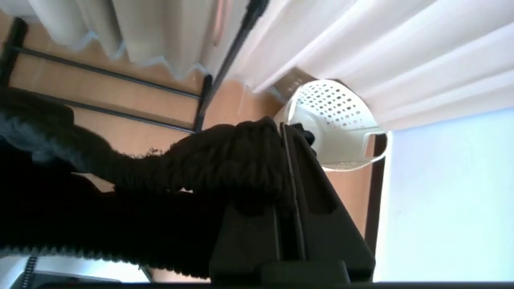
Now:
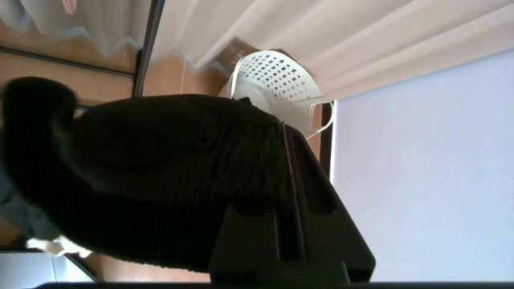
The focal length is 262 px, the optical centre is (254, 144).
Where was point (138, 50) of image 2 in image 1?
[205, 75]
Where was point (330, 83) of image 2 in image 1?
[387, 114]
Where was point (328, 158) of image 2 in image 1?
[379, 191]
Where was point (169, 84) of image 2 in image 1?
[229, 107]
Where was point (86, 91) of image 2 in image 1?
[158, 108]
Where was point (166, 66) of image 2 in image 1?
[228, 90]
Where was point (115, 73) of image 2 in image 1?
[184, 94]
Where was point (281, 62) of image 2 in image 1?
[337, 91]
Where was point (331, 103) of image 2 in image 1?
[386, 134]
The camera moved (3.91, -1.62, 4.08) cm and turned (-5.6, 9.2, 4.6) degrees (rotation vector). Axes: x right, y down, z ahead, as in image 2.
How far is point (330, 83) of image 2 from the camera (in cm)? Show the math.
Same point in image 1: (387, 114)
Lens distortion: small
With the camera's turn undone = (387, 114) rotated by (5.6, -9.2, -4.6) degrees = (336, 82)
Parallax in x = 336 - 330 = 6 px, too small to triangulate
Depth ~ 120.9 cm
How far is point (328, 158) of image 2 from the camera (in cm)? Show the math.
Same point in image 1: (379, 191)
Lens distortion: small
With the camera's turn undone = (379, 191) rotated by (5.6, -9.2, -4.6) degrees = (332, 155)
Parallax in x = 332 - 328 = 4 px, too small to triangulate
Depth ~ 143.1 cm
